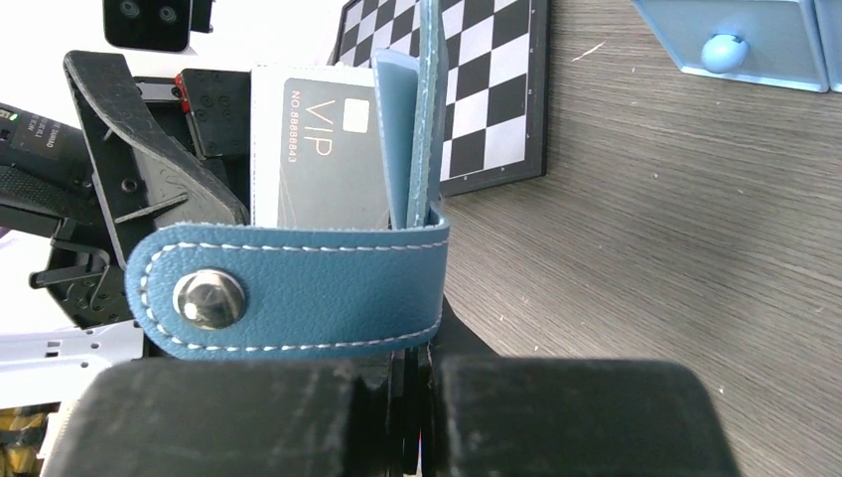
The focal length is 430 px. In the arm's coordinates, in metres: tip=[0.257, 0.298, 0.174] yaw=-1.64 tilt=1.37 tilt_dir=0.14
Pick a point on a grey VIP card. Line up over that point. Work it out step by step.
Grey VIP card: pixel (332, 198)
Going straight down, the gripper lands at: (608, 343)
Offset right in the picture ≈ -0.007 m
Offset up in the picture ≈ 0.026 m
Picture right, in the arm's axes = (cos(yaw), sin(yaw)) = (cos(-1.64), sin(-1.64)) = (-0.069, -0.998)
Picture up, in the arm's axes = (-sin(yaw), cos(yaw)) = (0.998, -0.069)
Move = offset right * picture right + offset up * picture up = -0.007 * (-0.069, -0.998) + 0.026 * (0.998, -0.069) = (0.026, 0.005) m
Target = tip + move = (0.257, 0.298) + (0.026, 0.005) = (0.283, 0.303) m
Length of the move = sqrt(0.026^2 + 0.005^2) = 0.026 m
Lined up already (within 0.02 m)? 0.026 >= 0.02, so no
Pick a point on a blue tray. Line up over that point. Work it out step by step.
Blue tray: pixel (741, 40)
Going straight down, the gripper lands at: (608, 343)
Offset right in the picture ≈ 0.106 m
Offset up in the picture ≈ 0.123 m
Picture right, in the arm's axes = (cos(yaw), sin(yaw)) = (cos(-1.64), sin(-1.64)) = (-0.069, -0.998)
Picture up, in the arm's axes = (-sin(yaw), cos(yaw)) = (0.998, -0.069)
Move = offset right * picture right + offset up * picture up = 0.106 * (-0.069, -0.998) + 0.123 * (0.998, -0.069) = (0.115, -0.114) m
Target = tip + move = (0.257, 0.298) + (0.115, -0.114) = (0.372, 0.184) m
Length of the move = sqrt(0.115^2 + (-0.114)^2) = 0.162 m
Lined up already (within 0.02 m)? 0.162 >= 0.02, so no
